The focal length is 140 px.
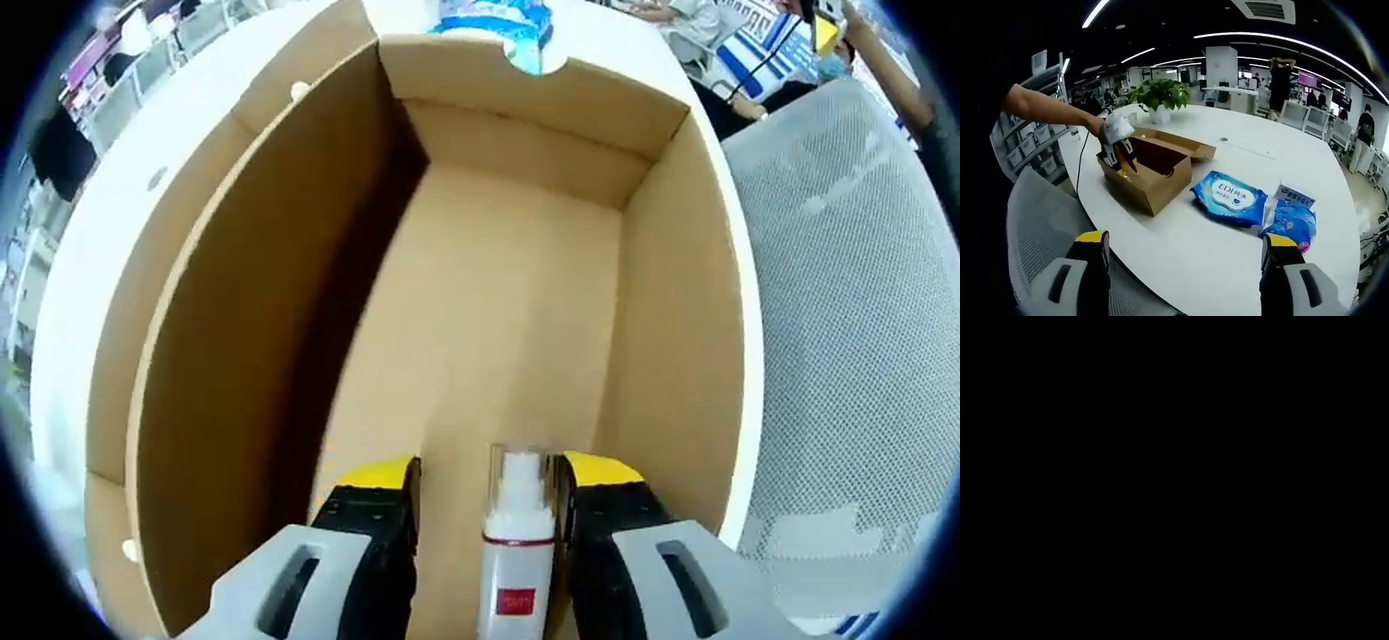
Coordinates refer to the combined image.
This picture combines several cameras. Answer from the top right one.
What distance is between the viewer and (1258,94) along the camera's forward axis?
95.99 inches

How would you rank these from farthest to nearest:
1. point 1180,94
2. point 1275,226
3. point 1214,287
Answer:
point 1180,94
point 1275,226
point 1214,287

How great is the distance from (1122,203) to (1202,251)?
0.797 ft

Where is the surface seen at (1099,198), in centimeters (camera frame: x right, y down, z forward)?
(-26.4, 8.9, 36.9)

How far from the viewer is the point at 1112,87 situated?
4872 millimetres

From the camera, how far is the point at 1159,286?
183 mm

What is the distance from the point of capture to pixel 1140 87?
694 millimetres

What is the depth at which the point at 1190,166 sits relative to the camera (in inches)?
14.50

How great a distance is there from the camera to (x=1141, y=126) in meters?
0.842

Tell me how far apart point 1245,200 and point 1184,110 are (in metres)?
1.003

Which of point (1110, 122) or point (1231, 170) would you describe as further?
point (1231, 170)

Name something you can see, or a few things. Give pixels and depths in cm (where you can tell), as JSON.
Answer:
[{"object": "potted plant", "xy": [1159, 96], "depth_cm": 70.7}, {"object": "grey mesh chair", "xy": [1040, 223]}, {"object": "box", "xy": [1158, 174]}]

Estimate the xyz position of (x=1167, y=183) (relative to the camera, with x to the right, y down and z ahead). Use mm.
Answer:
(-39, 32, 312)

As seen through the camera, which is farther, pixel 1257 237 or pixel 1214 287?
pixel 1257 237

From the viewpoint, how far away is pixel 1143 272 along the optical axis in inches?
8.09

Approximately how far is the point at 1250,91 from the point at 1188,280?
13.110ft

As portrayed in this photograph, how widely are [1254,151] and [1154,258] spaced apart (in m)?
0.520

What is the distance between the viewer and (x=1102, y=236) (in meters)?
0.086
